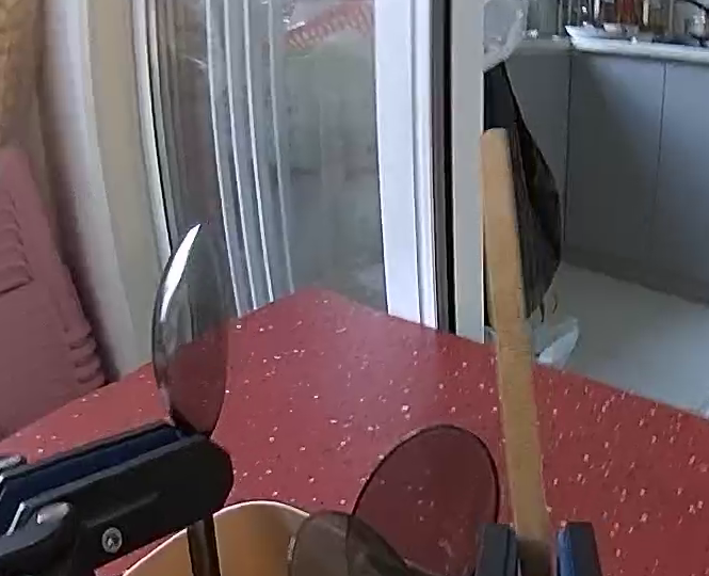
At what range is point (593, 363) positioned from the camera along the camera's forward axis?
1.574 meters

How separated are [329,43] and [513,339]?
24.03 inches

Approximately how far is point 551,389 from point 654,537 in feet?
0.538

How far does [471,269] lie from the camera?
1.928 feet

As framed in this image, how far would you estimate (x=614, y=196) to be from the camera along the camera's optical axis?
195.6 cm

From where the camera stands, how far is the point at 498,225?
13.7cm

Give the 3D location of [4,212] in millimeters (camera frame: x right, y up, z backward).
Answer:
(-778, 184, -1290)

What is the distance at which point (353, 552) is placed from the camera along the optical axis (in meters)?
0.131

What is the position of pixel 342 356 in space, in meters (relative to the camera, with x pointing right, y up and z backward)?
(-0.010, -0.055, -0.537)

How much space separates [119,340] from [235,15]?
782mm

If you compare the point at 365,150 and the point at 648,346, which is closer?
the point at 365,150

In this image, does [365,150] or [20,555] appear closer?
[20,555]

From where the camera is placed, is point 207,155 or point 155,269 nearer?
point 207,155

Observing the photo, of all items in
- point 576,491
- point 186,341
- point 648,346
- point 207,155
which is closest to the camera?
point 186,341

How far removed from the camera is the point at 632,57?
176.3cm

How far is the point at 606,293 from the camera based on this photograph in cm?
194.8

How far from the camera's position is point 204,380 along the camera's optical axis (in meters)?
0.156

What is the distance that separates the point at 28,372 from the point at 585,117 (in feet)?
5.710

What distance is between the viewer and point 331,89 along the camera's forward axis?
713 mm

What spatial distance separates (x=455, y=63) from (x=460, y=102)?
0.035m

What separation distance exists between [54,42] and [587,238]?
170.0 cm

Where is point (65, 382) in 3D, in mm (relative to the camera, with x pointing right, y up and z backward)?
(-688, -190, -1425)

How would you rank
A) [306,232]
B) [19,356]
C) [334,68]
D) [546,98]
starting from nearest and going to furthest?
[334,68] → [306,232] → [19,356] → [546,98]
